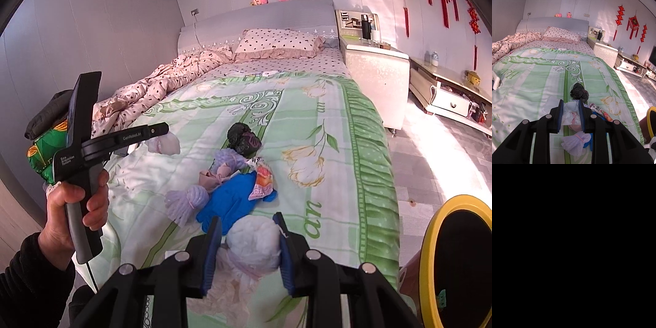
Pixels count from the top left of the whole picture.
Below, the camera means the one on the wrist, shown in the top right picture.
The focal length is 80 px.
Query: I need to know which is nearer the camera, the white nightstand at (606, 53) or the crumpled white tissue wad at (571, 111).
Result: the crumpled white tissue wad
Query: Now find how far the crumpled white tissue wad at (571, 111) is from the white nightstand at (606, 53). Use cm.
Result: 127 centimeters
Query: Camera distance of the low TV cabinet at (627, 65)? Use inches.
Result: 70 inches
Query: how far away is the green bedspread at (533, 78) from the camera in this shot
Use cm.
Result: 38 centimeters
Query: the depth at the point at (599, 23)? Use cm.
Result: 167 centimeters
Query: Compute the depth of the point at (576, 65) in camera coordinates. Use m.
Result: 0.55 meters
